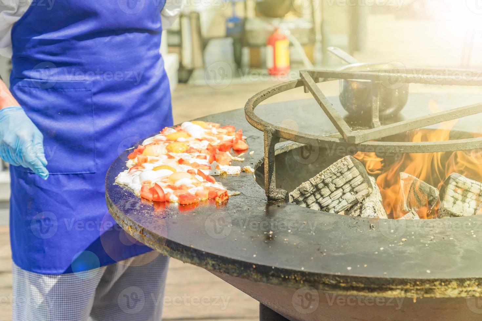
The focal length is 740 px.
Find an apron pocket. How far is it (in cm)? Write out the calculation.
Position in the image: (61, 122)
Edges: (41, 81), (85, 172)
Size in the image = √((85 - 41)² + (172 - 81)²) = 101 px
Actual size ≈ 28.0 cm
Depth = focal length · actual size / size in the image = 740 · 28.0 / 101 = 205.1 cm
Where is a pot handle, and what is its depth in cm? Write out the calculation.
Position in the image: (341, 55)
Edges: (327, 48), (357, 62)
Size in the image = √((357 - 327)² + (62 - 48)²) = 33 px
Actual size ≈ 10.2 cm
Depth = focal length · actual size / size in the image = 740 · 10.2 / 33 = 228.7 cm
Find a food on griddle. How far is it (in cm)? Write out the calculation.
Position in the image: (184, 163)
Edges: (116, 182), (247, 144)
Size in the image = √((247 - 116)² + (182 - 144)²) = 136 px
Actual size ≈ 33.3 cm
Depth = focal length · actual size / size in the image = 740 · 33.3 / 136 = 181.2 cm
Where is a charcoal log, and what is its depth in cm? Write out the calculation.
Position in the image: (334, 187)
Edges: (291, 202), (367, 175)
Size in the image = √((367 - 291)² + (202 - 175)²) = 81 px
Actual size ≈ 19.7 cm
Depth = focal length · actual size / size in the image = 740 · 19.7 / 81 = 180.0 cm
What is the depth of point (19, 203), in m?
2.076
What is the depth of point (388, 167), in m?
2.119
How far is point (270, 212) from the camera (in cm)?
160.5
